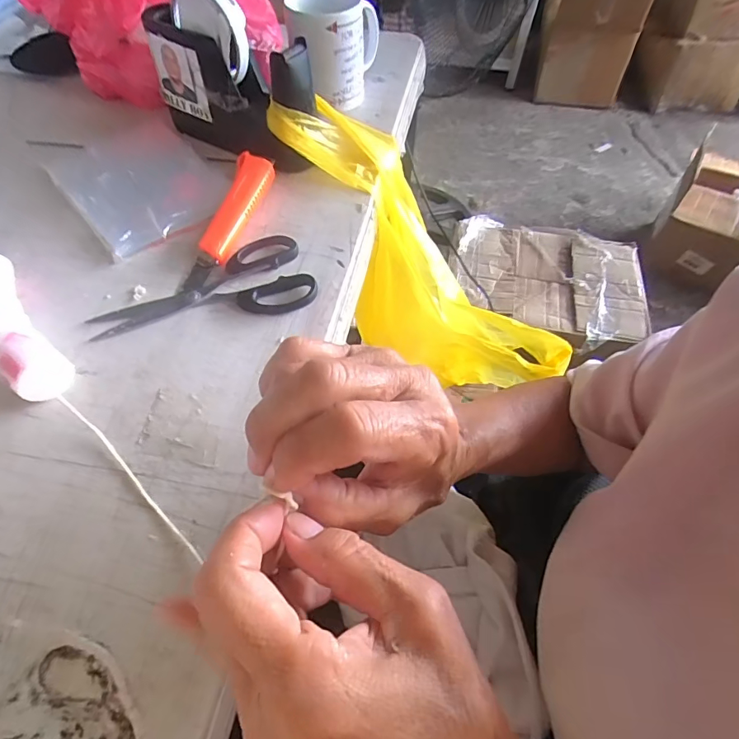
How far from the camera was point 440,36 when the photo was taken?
51.70 inches

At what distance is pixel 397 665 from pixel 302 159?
0.433 metres

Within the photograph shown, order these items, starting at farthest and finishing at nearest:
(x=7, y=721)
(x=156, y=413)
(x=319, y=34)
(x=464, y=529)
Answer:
(x=319, y=34) > (x=464, y=529) > (x=156, y=413) > (x=7, y=721)

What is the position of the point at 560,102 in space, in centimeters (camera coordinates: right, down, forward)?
(74.8, -104.6, 180.3)

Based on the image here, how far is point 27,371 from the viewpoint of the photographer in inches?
11.62

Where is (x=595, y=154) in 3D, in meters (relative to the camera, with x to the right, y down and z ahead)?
(0.822, -0.783, 1.678)

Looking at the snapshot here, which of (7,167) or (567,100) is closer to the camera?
(7,167)

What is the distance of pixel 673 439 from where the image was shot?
229mm

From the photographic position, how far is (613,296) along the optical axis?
1.024 meters

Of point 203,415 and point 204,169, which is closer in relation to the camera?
point 203,415

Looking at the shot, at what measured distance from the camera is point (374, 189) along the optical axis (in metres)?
0.459

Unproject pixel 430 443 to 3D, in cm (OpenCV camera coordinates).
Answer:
(2.3, 2.8, 17.5)

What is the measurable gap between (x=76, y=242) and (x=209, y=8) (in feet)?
0.779

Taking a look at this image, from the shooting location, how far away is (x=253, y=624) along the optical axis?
128mm

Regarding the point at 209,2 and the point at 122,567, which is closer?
the point at 122,567

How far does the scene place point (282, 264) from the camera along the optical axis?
38.7cm

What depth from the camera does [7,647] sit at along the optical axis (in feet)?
0.793

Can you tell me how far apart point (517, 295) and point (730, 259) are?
67.2 centimetres

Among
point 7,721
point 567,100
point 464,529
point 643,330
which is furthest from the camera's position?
point 567,100

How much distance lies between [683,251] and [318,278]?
1.264m

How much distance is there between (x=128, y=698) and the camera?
0.228m

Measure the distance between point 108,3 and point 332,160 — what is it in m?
0.336

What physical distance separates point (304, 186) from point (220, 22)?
15.4 centimetres
